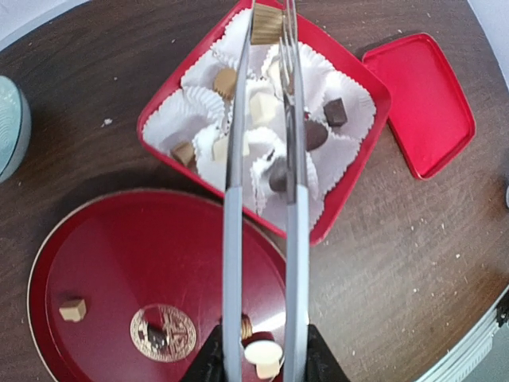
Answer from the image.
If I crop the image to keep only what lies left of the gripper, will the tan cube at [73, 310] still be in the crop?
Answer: Yes.
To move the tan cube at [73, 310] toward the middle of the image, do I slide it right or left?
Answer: Right.
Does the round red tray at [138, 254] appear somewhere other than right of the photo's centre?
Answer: Yes.
